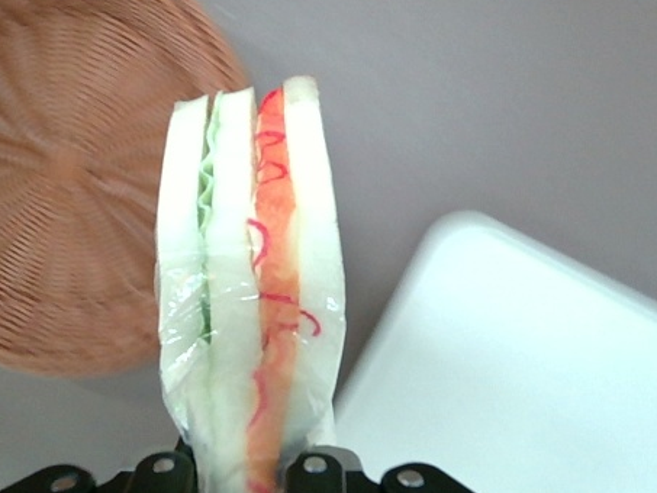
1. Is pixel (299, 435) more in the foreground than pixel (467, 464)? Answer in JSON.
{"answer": true}
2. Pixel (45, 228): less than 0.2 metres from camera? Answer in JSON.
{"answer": false}
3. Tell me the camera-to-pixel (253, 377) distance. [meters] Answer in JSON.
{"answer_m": 0.127}
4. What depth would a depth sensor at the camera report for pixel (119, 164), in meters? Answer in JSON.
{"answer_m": 0.402}
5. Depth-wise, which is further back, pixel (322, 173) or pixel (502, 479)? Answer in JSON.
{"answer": "pixel (502, 479)"}
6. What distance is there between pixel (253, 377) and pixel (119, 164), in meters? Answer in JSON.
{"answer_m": 0.320}
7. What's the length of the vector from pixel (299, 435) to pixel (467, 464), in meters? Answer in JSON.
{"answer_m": 0.359}
